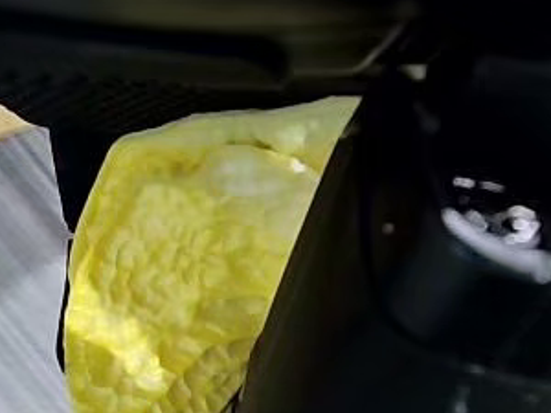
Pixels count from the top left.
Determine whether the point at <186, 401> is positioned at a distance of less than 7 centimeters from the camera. No.
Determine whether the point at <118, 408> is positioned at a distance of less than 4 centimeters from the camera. No.
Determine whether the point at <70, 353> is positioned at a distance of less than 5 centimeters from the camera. No.
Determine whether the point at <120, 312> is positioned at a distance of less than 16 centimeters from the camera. Yes.
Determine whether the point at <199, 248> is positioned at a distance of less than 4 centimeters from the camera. No.
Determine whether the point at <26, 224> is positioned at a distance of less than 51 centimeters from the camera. No.
